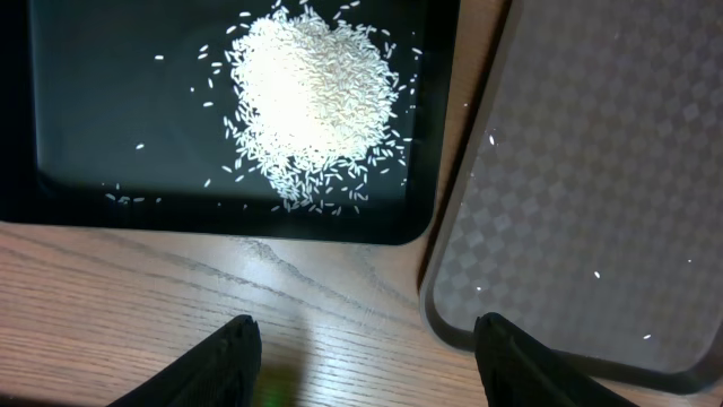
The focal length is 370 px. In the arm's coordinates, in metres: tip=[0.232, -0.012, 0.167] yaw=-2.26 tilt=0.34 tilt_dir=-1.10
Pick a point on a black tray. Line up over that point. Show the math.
Black tray: pixel (98, 100)
Spot straight below the gripper: (329, 215)
Gap right in the image: about -0.149 m
Gap up in the image: about 0.079 m
Image right, in the arm's axes = (cos(yaw), sin(yaw)) = (cos(-2.26), sin(-2.26)) = (-0.636, -0.772)
Image up, in the arm's axes = (-sin(yaw), cos(yaw)) = (0.772, -0.636)
Move = gap right * image right + gap up * image up = -0.149 * (-0.636, -0.772) + 0.079 * (0.772, -0.636) = (0.156, 0.065) m
Goal = tip + move = (0.232, -0.012) + (0.156, 0.065) = (0.388, 0.053) m
Length of the move = sqrt(0.156^2 + 0.065^2) = 0.169 m
Lined up to begin with (within 0.02 m)? 0.169 >= 0.02, so no
